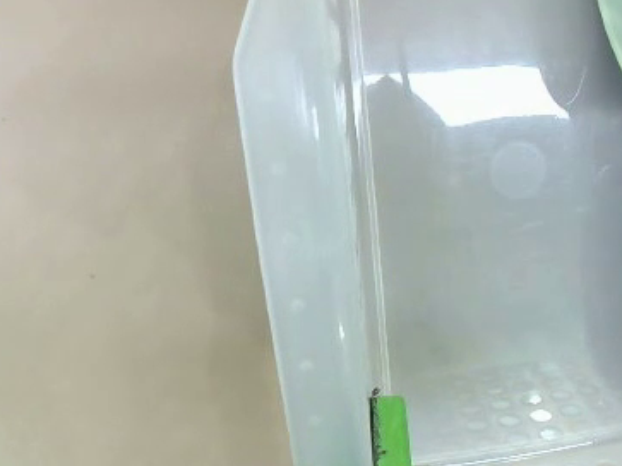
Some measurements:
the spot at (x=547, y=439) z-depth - 19 centimeters
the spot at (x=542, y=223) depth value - 17 centimeters
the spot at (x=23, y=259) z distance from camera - 17 centimeters
